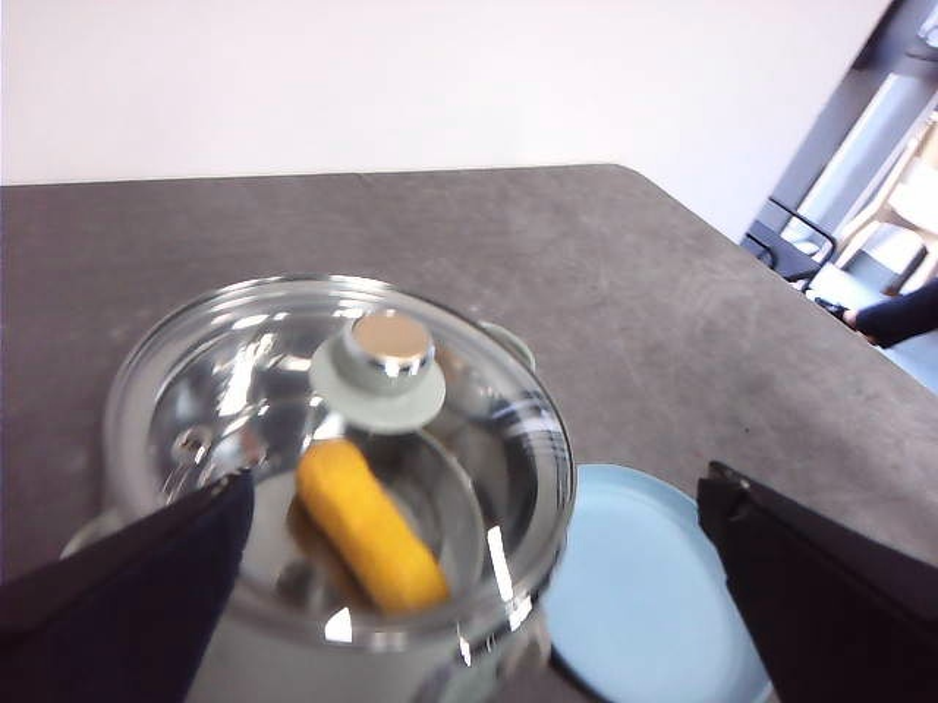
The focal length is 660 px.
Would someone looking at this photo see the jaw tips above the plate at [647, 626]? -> Yes
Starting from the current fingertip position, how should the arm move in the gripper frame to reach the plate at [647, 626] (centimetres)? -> Right 11.7 cm, down 27.4 cm and forward 25.8 cm
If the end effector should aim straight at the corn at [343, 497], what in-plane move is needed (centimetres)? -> Left 8.0 cm and down 14.5 cm
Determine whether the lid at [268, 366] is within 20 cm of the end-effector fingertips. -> No
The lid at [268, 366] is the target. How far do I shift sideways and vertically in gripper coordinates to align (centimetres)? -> Left 12.8 cm and down 7.8 cm
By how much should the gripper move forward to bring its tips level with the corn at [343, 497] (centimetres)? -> 22.1 cm
